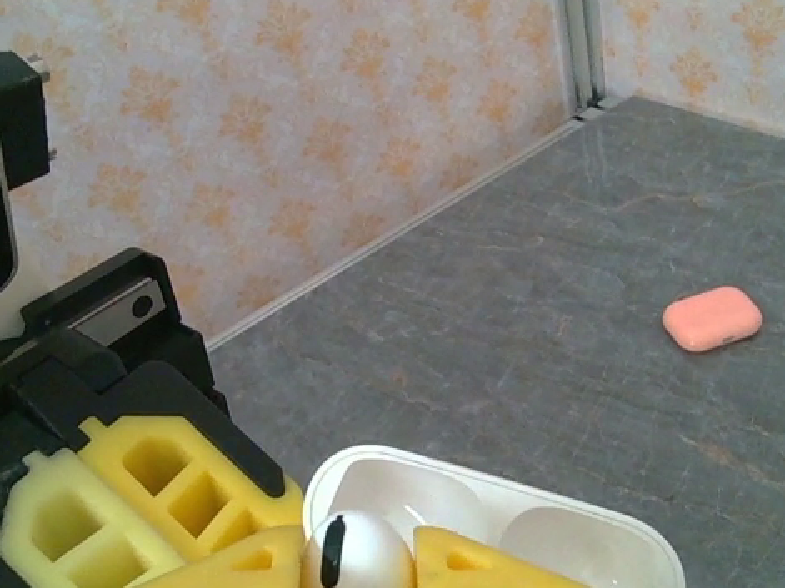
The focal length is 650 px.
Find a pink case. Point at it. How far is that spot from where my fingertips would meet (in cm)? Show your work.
Where the fingertips would meet: at (366, 560), depth ~ 9.3 cm
Pink case: at (710, 320), depth ~ 45.9 cm
Forward = object depth - fingertip depth = 45.9 - 9.3 = 36.6 cm
Right of the fingertips ~ 24.6 cm
Down from the fingertips ~ -3.2 cm
Distance = sqrt(forward**2 + right**2 + down**2) = sqrt(36.6**2 + 24.6**2 + (-3.2)**2) = 44.2 cm
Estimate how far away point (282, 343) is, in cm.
62.6
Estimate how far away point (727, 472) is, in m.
0.396
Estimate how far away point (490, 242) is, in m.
0.634
